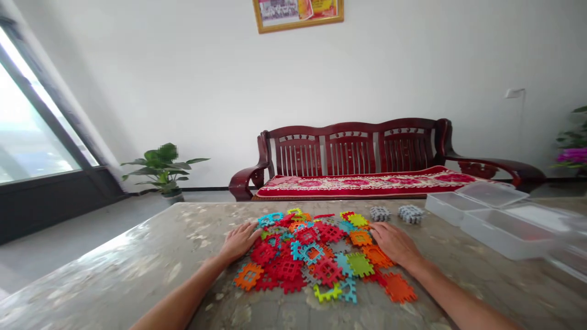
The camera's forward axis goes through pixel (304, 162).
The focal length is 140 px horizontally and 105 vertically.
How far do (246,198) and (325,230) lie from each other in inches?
28.96

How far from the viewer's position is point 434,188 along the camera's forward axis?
913mm

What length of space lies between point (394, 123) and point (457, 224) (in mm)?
1228

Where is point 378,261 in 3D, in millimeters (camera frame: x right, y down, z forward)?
(173, 308, 340)

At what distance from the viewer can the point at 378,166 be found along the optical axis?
1396mm

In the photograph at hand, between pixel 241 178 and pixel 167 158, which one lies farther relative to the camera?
pixel 167 158

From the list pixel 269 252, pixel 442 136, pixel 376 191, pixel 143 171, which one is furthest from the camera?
pixel 143 171

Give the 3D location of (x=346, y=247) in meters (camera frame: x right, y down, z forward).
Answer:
(0.109, 0.292, 0.377)

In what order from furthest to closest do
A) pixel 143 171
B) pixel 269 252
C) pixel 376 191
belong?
pixel 143 171, pixel 376 191, pixel 269 252

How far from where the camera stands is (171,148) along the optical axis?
4.818 feet

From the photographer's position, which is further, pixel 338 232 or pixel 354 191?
pixel 354 191

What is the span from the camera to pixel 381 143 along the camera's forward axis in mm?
1371

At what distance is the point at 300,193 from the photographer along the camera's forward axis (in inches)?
38.66

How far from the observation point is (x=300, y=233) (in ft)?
1.38

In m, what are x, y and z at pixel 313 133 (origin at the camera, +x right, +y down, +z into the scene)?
(0.082, -0.385, 1.414)

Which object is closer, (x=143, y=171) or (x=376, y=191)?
(x=376, y=191)

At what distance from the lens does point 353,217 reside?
0.50m

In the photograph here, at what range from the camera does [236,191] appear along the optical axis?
95.8 centimetres

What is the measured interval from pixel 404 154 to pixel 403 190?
633 mm

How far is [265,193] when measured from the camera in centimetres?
101.7

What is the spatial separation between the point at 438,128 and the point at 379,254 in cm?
151.7

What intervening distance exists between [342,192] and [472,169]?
3.480 ft

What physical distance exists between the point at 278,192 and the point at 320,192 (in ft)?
0.98
